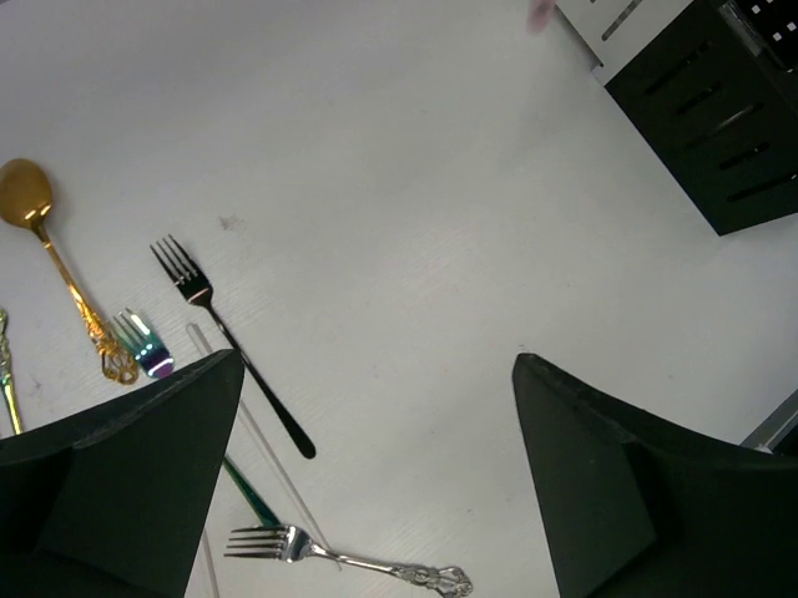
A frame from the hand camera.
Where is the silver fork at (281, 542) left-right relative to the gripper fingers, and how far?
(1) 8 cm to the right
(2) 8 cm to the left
2
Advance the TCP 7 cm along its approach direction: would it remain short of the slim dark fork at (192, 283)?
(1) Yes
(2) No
1
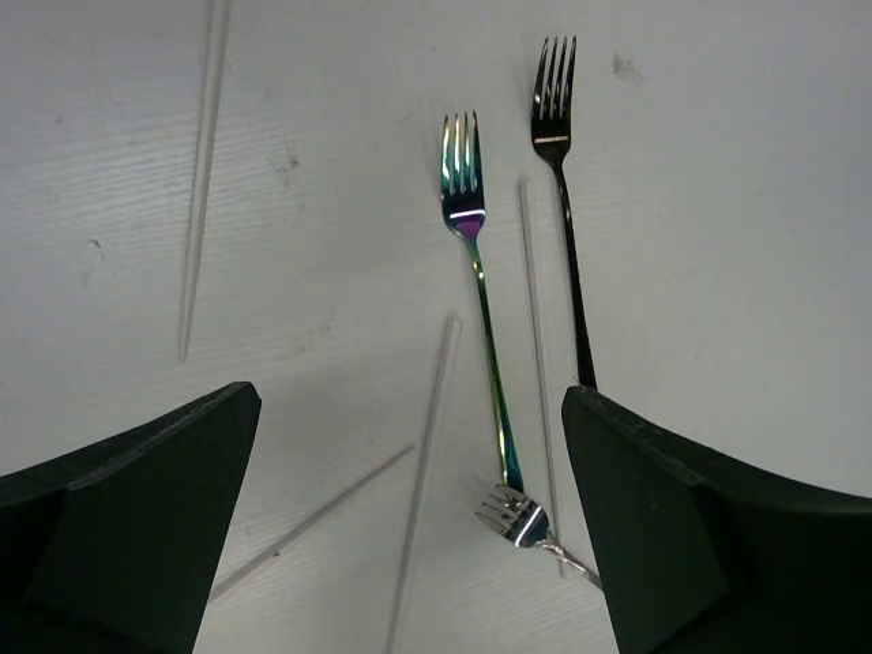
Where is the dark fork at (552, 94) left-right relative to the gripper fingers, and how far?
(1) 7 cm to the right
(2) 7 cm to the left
1
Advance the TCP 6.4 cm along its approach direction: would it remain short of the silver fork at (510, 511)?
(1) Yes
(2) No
2
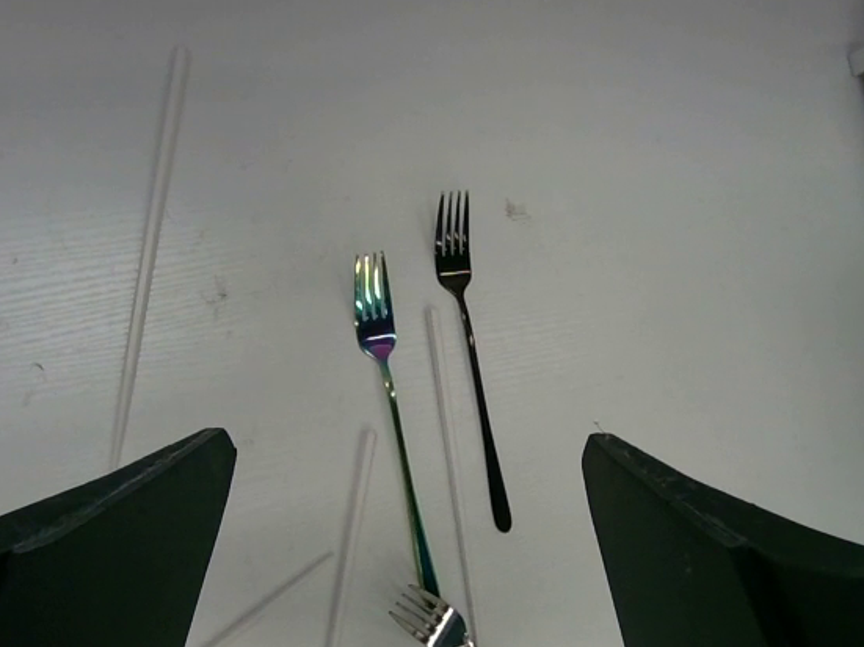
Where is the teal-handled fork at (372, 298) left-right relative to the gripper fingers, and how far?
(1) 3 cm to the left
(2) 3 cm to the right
1
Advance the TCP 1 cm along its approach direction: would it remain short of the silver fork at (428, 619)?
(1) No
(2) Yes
2
